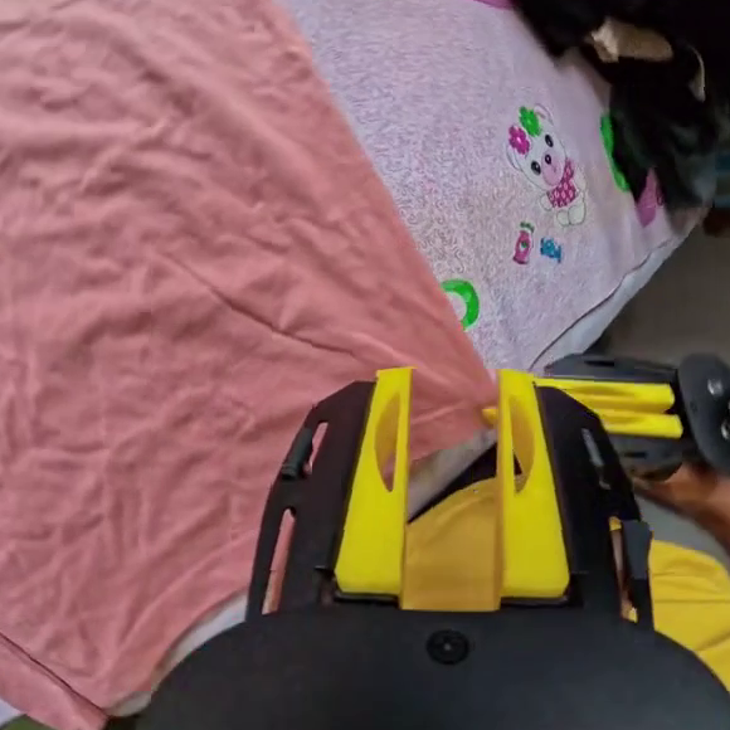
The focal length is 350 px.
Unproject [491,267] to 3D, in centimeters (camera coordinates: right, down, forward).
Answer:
(10.3, -8.3, 27.5)

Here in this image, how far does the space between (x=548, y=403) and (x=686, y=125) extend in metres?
0.720

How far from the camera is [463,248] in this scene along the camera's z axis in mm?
252

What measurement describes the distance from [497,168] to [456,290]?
0.127 meters

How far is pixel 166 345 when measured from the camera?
0.535 ft

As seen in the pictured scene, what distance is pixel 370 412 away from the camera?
0.102 meters

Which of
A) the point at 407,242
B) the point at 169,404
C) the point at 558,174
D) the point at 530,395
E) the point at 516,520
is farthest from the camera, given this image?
the point at 558,174

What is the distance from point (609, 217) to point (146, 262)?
0.509 metres

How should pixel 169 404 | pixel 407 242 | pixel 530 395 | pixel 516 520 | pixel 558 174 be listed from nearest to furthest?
pixel 516 520 → pixel 530 395 → pixel 169 404 → pixel 407 242 → pixel 558 174

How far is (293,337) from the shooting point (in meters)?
0.204

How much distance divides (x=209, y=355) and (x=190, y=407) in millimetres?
28

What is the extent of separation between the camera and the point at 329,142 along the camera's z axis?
0.198 metres

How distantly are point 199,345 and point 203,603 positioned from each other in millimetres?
158

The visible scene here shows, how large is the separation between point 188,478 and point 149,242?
12.1 centimetres

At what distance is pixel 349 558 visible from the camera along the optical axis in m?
0.066

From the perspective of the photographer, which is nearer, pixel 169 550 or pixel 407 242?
pixel 169 550

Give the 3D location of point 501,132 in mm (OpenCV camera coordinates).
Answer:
(114, -214, 266)

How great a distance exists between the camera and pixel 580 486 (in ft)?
0.232

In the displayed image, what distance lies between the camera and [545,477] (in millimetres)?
75

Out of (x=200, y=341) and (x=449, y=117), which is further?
(x=449, y=117)

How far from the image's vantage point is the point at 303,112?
0.187 m

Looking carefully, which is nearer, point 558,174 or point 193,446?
point 193,446

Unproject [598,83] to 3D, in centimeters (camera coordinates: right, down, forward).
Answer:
(31.5, -42.7, 34.4)
